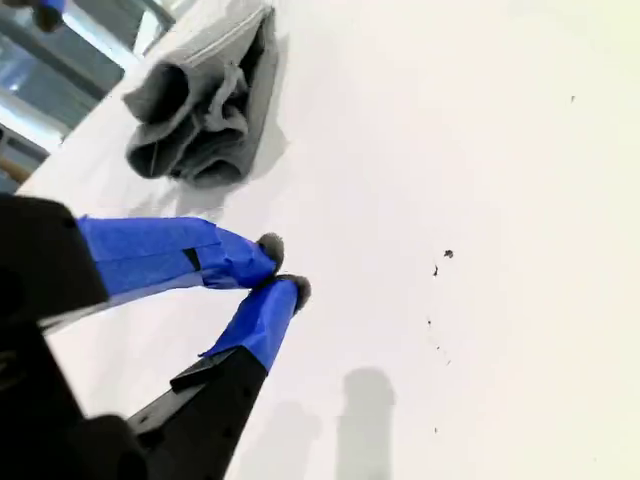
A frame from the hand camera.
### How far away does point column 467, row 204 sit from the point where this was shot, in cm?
20.2 centimetres.

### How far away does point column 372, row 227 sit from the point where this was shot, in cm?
22.7 centimetres.

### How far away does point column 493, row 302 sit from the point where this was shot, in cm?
17.3 centimetres.

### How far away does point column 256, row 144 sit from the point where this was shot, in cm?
33.3 centimetres.

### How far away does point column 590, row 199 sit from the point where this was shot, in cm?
17.2 centimetres.

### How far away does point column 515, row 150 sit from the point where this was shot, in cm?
20.3 centimetres.

